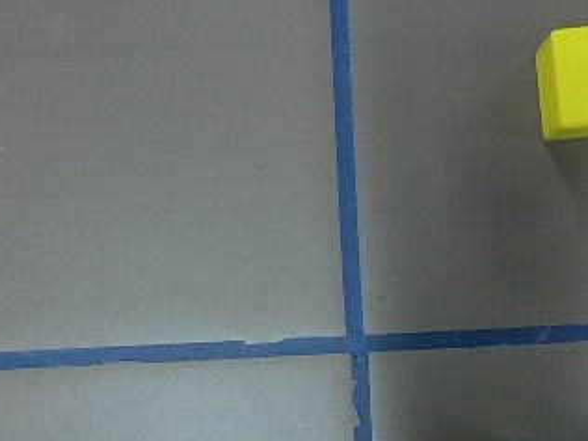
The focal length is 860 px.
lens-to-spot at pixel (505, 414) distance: 47 cm
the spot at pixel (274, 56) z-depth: 49 cm
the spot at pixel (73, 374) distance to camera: 49 cm
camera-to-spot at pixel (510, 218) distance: 47 cm
